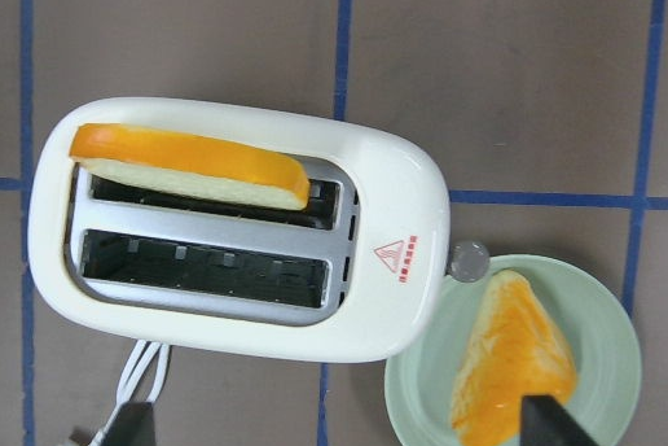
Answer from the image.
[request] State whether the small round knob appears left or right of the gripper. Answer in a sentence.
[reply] I'd say right.
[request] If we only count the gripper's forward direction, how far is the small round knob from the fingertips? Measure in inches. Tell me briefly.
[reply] Approx. 6.9 inches.
